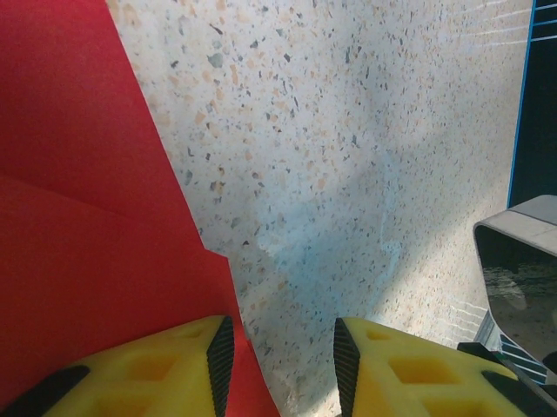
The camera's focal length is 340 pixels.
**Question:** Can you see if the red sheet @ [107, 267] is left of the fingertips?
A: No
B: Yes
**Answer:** B

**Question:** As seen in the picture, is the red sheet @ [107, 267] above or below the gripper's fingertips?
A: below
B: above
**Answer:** B

